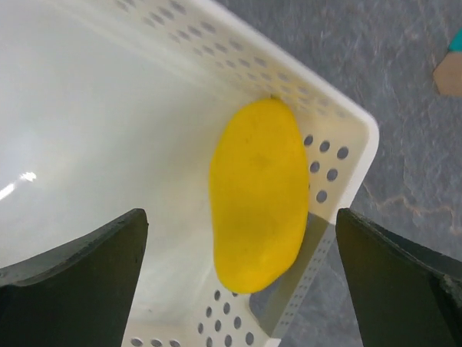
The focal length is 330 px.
Quick one: in the image, is the white basket at x=87, y=84 right of the yellow mango or left of it?

left

The yellow mango is the goal: which vertical direction on screen gets the white basket at x=87, y=84 there?

down

